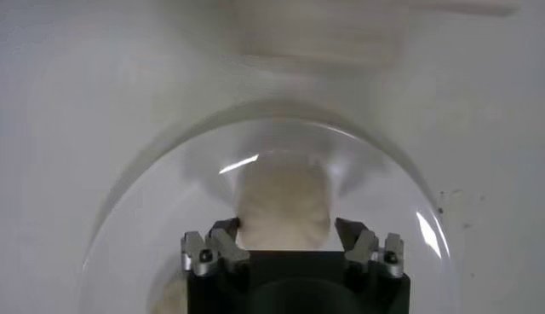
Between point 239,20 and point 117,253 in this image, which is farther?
point 239,20

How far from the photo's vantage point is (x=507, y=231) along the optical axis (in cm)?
28.7

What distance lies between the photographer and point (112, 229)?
0.705 ft

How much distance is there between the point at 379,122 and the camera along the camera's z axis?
27.4cm

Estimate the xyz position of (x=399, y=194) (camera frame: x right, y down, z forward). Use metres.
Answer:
(0.113, 0.031, 0.257)

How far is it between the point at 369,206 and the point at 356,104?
0.098 meters

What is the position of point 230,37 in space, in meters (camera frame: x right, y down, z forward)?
(-0.042, -0.113, 0.258)

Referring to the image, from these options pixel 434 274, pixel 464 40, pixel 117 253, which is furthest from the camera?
pixel 464 40

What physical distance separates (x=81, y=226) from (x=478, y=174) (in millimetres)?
376

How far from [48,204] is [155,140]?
0.102 m

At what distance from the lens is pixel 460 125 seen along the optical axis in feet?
0.936

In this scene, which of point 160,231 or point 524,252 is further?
point 524,252

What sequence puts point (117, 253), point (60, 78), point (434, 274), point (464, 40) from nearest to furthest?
1. point (117, 253)
2. point (60, 78)
3. point (434, 274)
4. point (464, 40)

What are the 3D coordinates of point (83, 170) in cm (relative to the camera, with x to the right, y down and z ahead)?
(-16.3, 0.8, 23.9)

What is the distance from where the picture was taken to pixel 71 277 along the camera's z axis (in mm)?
234

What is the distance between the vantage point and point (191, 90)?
25.2 centimetres

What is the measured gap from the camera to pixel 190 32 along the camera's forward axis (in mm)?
254

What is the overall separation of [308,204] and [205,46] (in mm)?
170

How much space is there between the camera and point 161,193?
22.6 cm

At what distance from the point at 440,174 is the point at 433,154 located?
0.022 meters

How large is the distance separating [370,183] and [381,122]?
0.063 meters

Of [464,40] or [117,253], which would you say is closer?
[117,253]

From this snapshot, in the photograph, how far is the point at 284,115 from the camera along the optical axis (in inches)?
10.29
